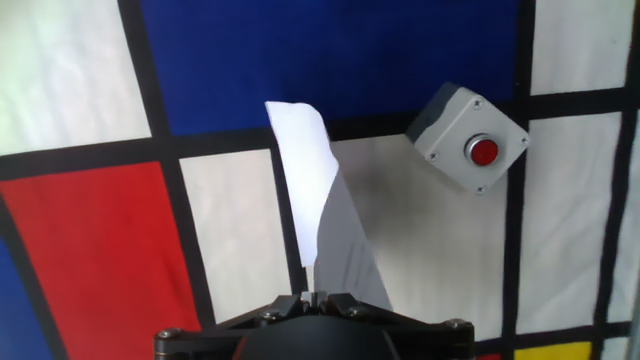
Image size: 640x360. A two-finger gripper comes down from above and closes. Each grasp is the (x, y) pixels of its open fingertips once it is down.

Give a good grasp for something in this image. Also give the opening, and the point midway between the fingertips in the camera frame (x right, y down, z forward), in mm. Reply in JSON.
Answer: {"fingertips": [[437, 175], [507, 108]], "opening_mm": 88, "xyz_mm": [141, -31, 430]}

